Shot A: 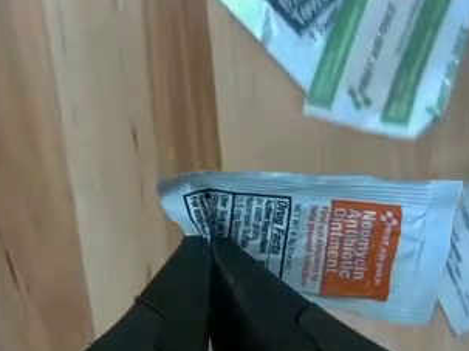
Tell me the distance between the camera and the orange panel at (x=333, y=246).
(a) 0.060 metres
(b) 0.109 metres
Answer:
b
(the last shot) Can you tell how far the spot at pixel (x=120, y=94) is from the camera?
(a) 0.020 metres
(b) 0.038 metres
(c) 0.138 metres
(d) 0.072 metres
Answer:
c
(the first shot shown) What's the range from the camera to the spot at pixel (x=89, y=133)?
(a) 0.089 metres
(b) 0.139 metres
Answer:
b
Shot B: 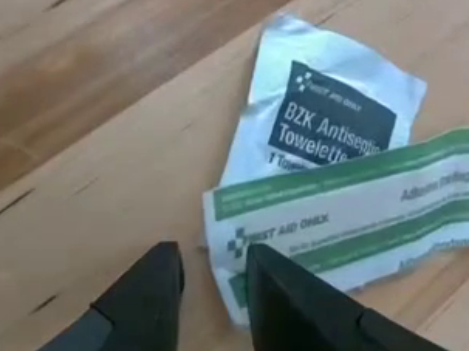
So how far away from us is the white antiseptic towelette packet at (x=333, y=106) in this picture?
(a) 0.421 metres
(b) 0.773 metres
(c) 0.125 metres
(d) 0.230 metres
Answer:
c
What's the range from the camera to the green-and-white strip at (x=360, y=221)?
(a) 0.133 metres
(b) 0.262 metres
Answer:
a
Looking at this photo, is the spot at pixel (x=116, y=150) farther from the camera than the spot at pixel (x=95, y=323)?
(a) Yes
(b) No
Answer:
a
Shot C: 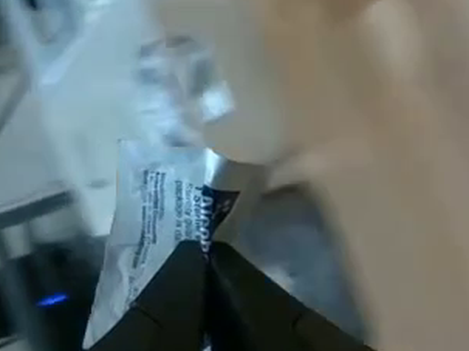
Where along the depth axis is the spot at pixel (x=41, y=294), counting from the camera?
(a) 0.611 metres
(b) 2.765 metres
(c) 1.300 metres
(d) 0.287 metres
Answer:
b
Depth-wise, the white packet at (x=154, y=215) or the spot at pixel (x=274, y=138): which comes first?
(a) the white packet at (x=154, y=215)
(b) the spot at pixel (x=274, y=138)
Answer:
a
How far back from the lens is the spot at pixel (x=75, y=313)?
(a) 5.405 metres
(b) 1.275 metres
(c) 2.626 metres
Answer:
c
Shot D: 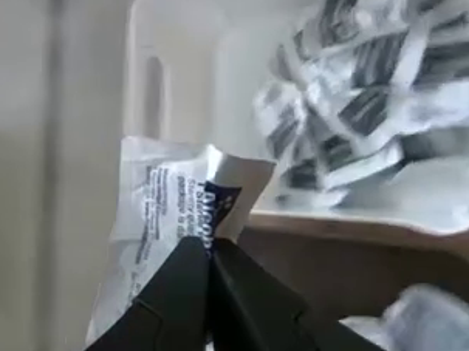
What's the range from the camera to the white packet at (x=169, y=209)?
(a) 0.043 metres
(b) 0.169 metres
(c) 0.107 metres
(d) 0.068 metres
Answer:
c
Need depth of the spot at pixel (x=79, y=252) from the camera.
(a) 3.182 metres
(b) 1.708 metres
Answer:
b
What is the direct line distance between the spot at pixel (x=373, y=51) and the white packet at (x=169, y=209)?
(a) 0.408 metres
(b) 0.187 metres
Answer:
b
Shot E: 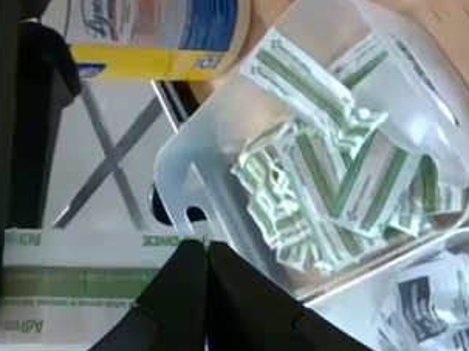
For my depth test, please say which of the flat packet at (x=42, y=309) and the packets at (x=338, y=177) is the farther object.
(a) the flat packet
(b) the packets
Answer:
b
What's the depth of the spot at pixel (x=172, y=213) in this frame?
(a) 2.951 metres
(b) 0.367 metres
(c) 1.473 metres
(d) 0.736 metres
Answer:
b
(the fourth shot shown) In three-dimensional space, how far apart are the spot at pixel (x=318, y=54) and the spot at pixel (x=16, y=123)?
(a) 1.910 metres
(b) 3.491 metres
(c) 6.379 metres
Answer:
a
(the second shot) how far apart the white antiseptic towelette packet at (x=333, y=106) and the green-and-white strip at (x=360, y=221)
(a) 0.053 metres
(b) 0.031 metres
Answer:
b
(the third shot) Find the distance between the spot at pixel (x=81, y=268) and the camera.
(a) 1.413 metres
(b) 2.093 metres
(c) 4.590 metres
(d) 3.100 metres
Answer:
d
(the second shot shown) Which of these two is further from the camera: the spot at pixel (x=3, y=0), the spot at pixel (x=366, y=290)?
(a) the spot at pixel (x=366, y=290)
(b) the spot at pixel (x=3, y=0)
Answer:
a
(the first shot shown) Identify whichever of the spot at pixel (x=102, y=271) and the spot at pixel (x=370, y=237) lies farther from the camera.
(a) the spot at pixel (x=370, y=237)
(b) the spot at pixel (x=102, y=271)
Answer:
b
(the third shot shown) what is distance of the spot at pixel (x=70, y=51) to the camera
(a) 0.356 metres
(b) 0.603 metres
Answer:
a
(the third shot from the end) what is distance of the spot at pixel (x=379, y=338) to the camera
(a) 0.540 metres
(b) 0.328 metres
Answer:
b
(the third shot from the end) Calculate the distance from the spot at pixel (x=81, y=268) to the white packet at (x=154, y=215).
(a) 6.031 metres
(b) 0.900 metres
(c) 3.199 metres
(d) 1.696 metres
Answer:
c
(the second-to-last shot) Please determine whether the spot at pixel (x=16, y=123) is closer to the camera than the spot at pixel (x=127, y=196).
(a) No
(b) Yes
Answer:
a
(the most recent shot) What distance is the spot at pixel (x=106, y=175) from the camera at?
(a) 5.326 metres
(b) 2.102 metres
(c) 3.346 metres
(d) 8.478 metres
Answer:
b
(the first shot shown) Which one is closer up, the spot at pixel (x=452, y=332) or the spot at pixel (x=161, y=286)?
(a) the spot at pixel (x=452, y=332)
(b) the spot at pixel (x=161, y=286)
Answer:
b
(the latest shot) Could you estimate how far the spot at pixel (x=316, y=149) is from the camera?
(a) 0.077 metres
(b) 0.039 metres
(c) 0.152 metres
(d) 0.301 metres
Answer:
d
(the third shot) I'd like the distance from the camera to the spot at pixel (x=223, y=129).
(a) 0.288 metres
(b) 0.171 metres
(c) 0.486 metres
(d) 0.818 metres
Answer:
a
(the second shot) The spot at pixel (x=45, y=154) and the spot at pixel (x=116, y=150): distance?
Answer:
0.014 metres
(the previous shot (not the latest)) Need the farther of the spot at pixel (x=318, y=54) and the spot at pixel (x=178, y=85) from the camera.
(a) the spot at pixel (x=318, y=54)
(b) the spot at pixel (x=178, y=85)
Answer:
b
